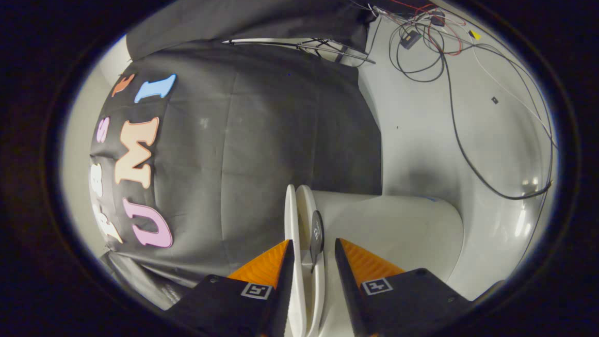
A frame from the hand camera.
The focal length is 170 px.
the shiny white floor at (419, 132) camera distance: 396 mm
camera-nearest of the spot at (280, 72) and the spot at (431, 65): the spot at (431, 65)
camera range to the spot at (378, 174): 588 mm
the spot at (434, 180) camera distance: 342 mm
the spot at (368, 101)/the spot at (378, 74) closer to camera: the spot at (378, 74)
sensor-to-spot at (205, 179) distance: 557 mm
